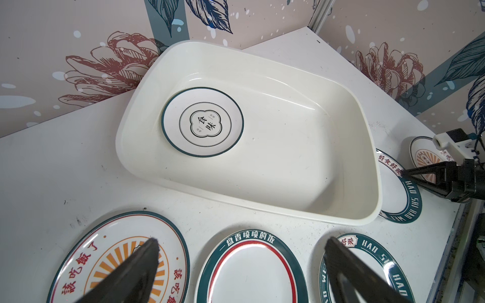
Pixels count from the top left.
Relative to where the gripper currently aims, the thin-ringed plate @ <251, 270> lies 0.019 m right and 0.214 m down.
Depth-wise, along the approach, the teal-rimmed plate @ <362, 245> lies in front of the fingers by 0.156 m.
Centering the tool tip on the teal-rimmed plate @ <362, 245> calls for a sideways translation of 0.242 m right.
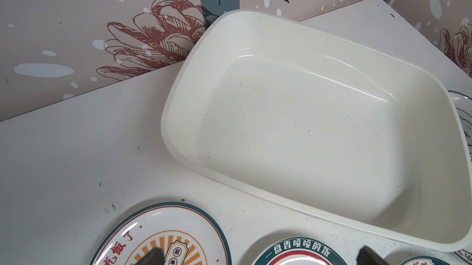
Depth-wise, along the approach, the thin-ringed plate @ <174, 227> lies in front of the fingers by 0.147 m.
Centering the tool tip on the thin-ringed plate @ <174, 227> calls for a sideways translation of 0.122 m left.
